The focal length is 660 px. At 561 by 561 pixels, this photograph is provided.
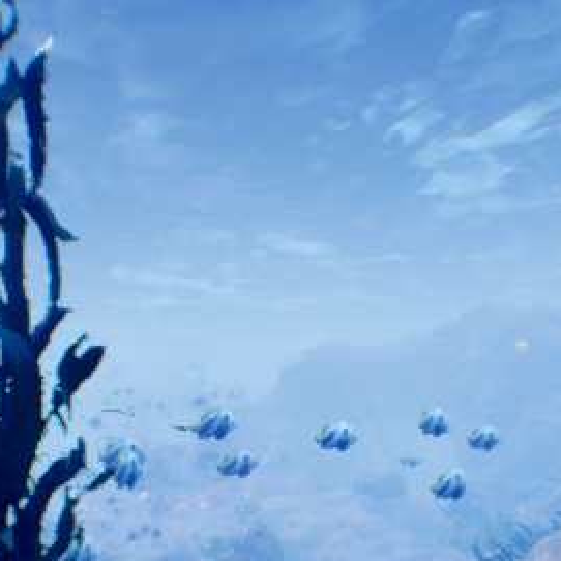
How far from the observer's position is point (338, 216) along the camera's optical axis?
26.5 m

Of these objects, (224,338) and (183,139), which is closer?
(183,139)

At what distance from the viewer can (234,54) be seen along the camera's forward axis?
15882 mm

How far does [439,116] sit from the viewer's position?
19.0 meters

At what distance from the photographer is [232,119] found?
61.3ft

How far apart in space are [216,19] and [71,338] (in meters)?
42.3

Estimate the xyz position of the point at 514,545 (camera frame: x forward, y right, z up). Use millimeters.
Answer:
(13277, 5022, -5659)

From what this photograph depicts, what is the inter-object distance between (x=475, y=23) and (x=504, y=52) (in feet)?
4.77

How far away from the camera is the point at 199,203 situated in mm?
24672

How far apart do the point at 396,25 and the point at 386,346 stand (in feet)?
63.8

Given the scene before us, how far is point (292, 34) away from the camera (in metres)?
15.2

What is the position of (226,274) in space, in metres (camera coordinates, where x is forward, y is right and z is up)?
(34.60, -2.74, 0.03)

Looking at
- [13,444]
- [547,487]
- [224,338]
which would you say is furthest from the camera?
[224,338]

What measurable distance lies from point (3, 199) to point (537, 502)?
20728 millimetres

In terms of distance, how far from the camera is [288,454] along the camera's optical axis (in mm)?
30031

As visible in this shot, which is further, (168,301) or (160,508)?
(168,301)

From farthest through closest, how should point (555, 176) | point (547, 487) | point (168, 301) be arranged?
point (168, 301), point (555, 176), point (547, 487)

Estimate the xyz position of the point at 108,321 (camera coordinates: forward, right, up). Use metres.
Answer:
(46.41, -11.91, -3.17)

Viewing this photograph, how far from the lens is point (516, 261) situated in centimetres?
3423

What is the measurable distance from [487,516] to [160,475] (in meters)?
17.3

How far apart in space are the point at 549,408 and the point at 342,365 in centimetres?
943

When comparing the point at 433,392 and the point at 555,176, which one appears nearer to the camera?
the point at 555,176

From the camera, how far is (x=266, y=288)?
38.1 m
